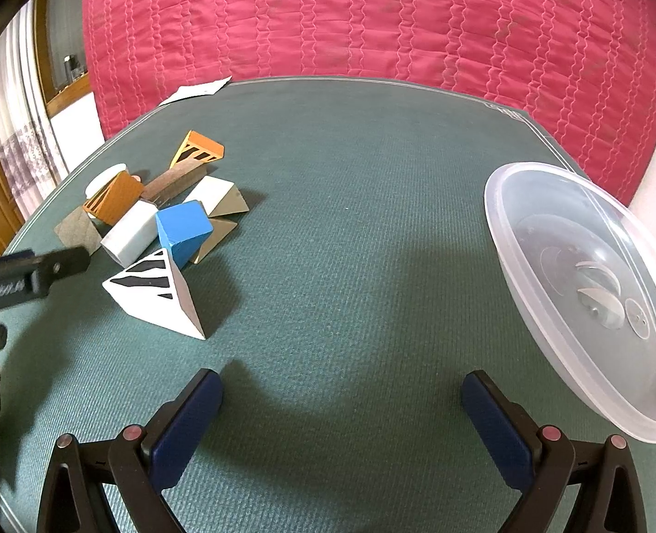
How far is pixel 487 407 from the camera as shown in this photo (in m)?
0.08

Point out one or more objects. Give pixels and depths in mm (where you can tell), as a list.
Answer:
- striped white wedge [155, 293]: 107 mm
- blue cube [184, 233]: 139 mm
- worktop [386, 128]: 281 mm
- clear plastic round lid [589, 299]
- quilted crimson bedspread [386, 26]

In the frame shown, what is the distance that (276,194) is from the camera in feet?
0.65

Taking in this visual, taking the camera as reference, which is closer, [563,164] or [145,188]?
[145,188]

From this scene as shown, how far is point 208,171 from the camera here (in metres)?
0.23

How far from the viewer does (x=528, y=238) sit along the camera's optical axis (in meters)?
0.16

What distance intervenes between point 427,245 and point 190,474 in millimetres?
170

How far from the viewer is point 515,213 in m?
0.17

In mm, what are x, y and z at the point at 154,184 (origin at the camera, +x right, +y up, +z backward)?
(-144, 71, -197)

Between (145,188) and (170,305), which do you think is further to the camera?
(145,188)

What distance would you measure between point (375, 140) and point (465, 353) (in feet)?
0.72

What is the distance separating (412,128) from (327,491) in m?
0.33

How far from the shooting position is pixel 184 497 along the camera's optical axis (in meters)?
0.07

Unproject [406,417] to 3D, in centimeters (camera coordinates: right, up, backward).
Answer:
(3.1, -6.0, -9.8)

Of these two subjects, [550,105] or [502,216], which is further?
[550,105]

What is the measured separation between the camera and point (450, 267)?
15.0 centimetres

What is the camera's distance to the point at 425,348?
11.8cm

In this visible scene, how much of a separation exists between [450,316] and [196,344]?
125 mm
